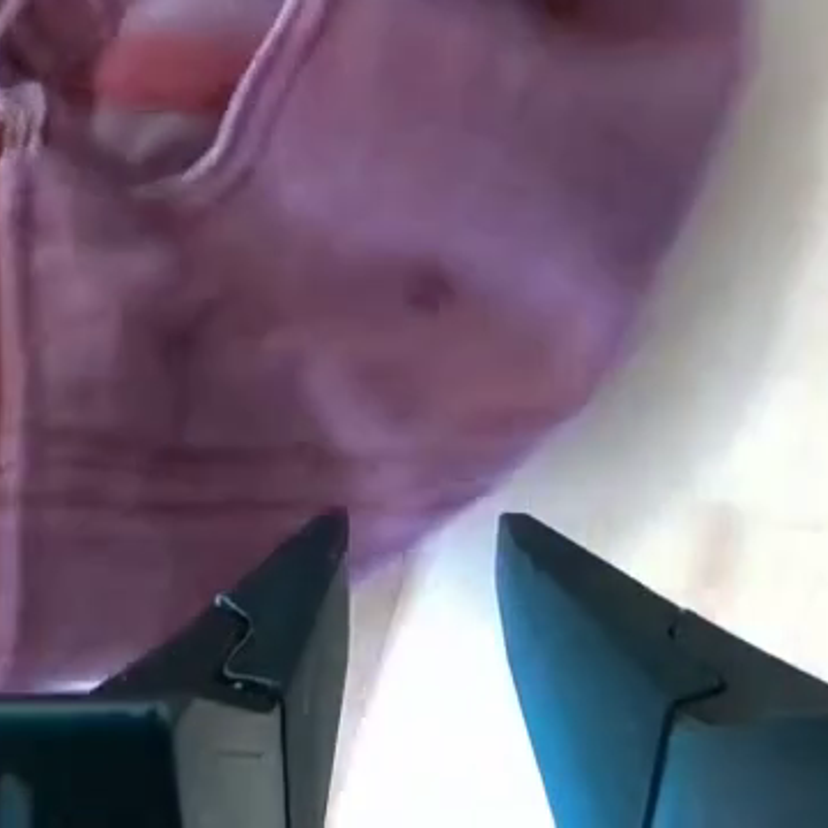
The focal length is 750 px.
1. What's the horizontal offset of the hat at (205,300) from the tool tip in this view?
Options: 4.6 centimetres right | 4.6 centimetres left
4.6 centimetres left
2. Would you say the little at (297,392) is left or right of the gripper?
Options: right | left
left
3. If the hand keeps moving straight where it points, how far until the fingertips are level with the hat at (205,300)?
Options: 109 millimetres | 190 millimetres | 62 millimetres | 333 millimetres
62 millimetres
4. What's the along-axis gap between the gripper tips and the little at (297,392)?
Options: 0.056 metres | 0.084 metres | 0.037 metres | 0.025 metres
0.056 metres
